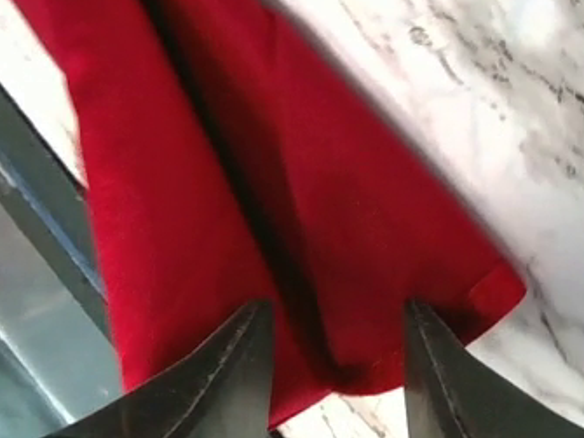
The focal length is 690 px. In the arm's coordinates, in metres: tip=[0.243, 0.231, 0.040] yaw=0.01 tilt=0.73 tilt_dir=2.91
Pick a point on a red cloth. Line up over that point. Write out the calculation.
Red cloth: at (248, 178)
Where the gripper would land: (370, 286)
Offset right in the picture ≈ -0.040 m
Offset up in the picture ≈ 0.011 m
Picture right, in the arm's axes = (cos(yaw), sin(yaw)) = (cos(0.01), sin(0.01)) = (1.000, 0.010)
Picture up, in the arm's axes = (-sin(yaw), cos(yaw)) = (-0.010, 1.000)
Move = offset right × picture right + offset up × picture up = -0.040 × (1.000, 0.010) + 0.011 × (-0.010, 1.000) = (-0.040, 0.011) m
Target = tip + move = (0.243, 0.231) + (-0.040, 0.011) = (0.203, 0.242) m
Distance to move = √((-0.040)² + 0.011²) = 0.041 m
Lined up before the move (within 0.02 m)? 0.041 ≥ 0.02, so no
